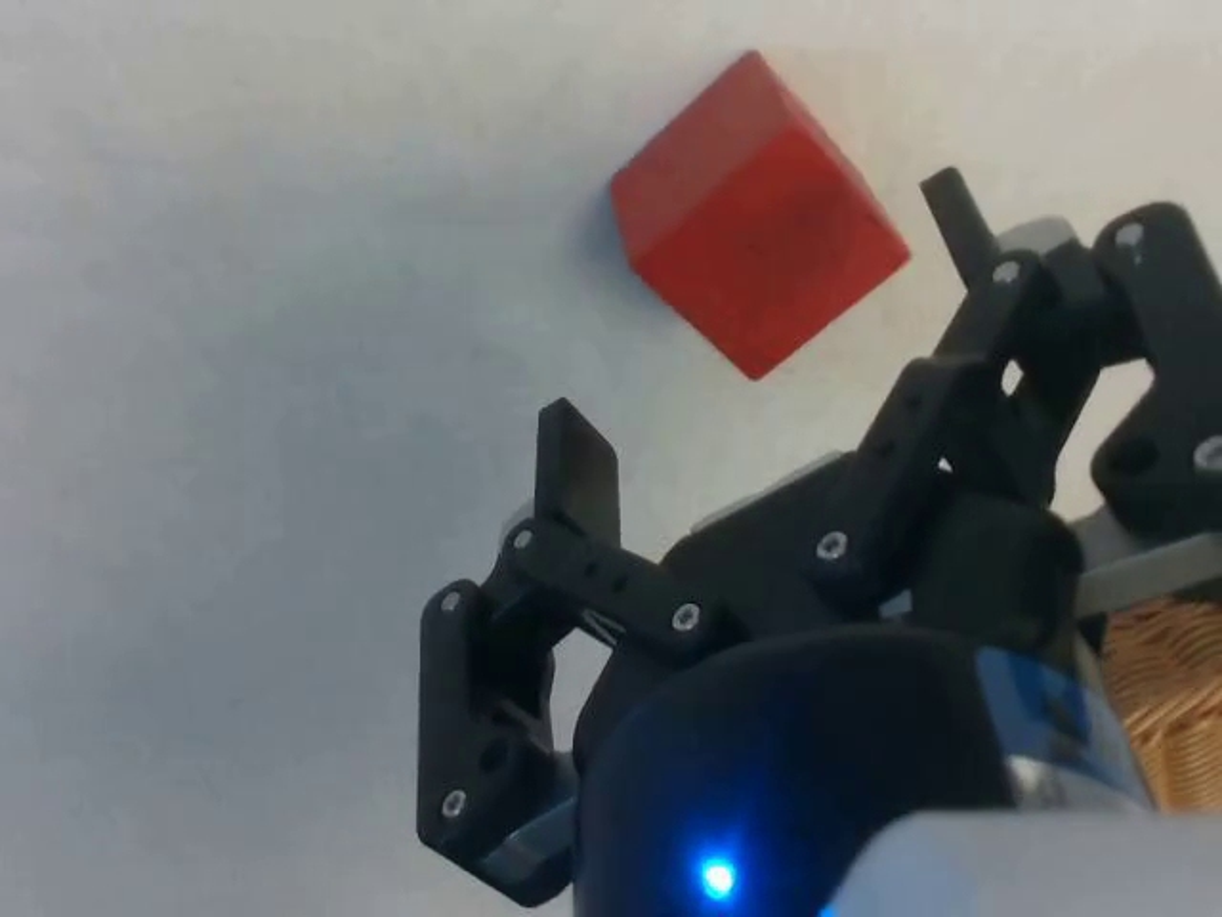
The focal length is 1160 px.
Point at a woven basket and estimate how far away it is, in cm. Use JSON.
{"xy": [1165, 648], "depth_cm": 40.0}
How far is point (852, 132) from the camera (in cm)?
30.8
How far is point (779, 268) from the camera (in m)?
0.278
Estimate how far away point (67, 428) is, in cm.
33.8
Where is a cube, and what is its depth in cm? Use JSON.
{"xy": [753, 228], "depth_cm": 27.2}
